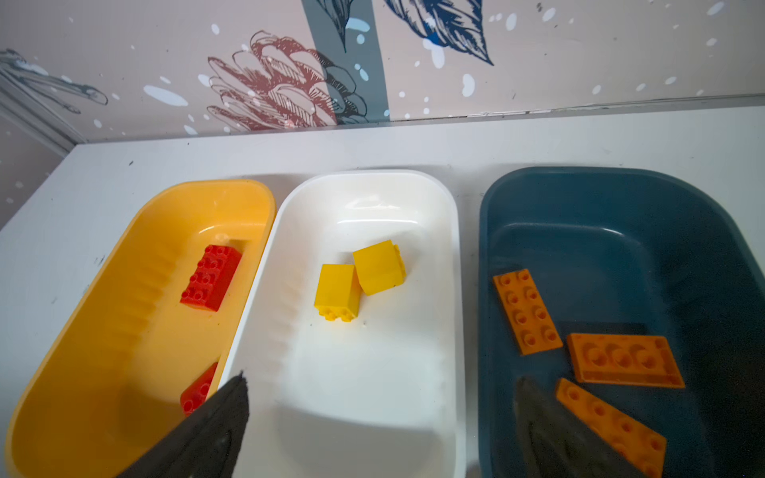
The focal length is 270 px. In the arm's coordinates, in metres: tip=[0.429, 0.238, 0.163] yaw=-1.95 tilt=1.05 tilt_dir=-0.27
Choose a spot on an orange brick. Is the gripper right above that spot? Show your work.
Orange brick: at (527, 312)
Where the gripper would land: (414, 408)
Error right in the image ≈ 0.098 m
Error up in the image ≈ 0.064 m
Image right, in the arm's axes = (cos(yaw), sin(yaw)) = (cos(-1.95), sin(-1.95)) = (-0.370, -0.929)
Image up, in the arm's axes = (-sin(yaw), cos(yaw)) = (0.929, -0.370)
Move = error right · image right + error up · image up = 0.098 · (-0.370, -0.929) + 0.064 · (0.929, -0.370) = (0.023, -0.115) m
Target = tip + move = (0.429, 0.238) + (0.023, -0.115) = (0.452, 0.123) m
Distance to move = √(0.023² + (-0.115)²) = 0.117 m
Lined up (within 0.02 m)? 0.117 ≥ 0.02, so no
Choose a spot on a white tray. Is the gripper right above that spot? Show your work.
White tray: at (357, 389)
Where the gripper would land: (414, 408)
Error right in the image ≈ -0.048 m
Error up in the image ≈ 0.013 m
Image right, in the arm's axes = (cos(yaw), sin(yaw)) = (cos(-1.95), sin(-1.95)) = (-0.370, -0.929)
Image up, in the arm's axes = (-sin(yaw), cos(yaw)) = (0.929, -0.370)
Move = error right · image right + error up · image up = -0.048 · (-0.370, -0.929) + 0.013 · (0.929, -0.370) = (0.030, 0.040) m
Target = tip + move = (0.429, 0.238) + (0.030, 0.040) = (0.459, 0.278) m
Distance to move = √(0.030² + 0.040²) = 0.050 m
Lined up (within 0.02 m)? 0.050 ≥ 0.02, so no
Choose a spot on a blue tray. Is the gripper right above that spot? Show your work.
Blue tray: at (633, 251)
Where the gripper would land: (414, 408)
Error right in the image ≈ 0.203 m
Error up in the image ≈ 0.113 m
Image right, in the arm's axes = (cos(yaw), sin(yaw)) = (cos(-1.95), sin(-1.95)) = (-0.370, -0.929)
Image up, in the arm's axes = (-sin(yaw), cos(yaw)) = (0.929, -0.370)
Move = error right · image right + error up · image up = 0.203 · (-0.370, -0.929) + 0.113 · (0.929, -0.370) = (0.030, -0.230) m
Target = tip + move = (0.429, 0.238) + (0.030, -0.230) = (0.459, 0.008) m
Distance to move = √(0.030² + (-0.230)²) = 0.232 m
Lined up (within 0.02 m)? 0.232 ≥ 0.02, so no
